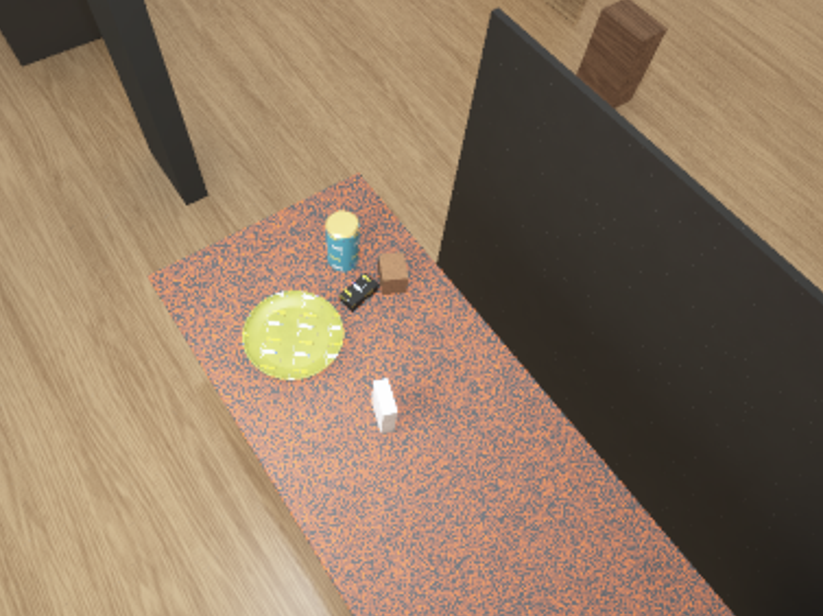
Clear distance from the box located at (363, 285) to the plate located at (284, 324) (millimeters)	24 millimeters
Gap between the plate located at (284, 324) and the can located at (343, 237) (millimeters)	77 millimeters
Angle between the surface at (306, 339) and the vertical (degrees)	90°
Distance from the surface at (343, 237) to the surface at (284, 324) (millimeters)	208 millimeters
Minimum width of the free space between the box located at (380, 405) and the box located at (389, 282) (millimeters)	229 millimeters
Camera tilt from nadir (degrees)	31°
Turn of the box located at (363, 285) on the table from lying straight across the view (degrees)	47°
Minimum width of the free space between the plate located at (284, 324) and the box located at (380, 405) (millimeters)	107 millimeters
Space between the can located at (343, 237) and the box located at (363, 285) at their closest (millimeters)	32 millimeters
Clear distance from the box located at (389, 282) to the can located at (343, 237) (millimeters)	42 millimeters
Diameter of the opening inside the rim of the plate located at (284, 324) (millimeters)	189 millimeters
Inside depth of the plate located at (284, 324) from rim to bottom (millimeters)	13 millimeters
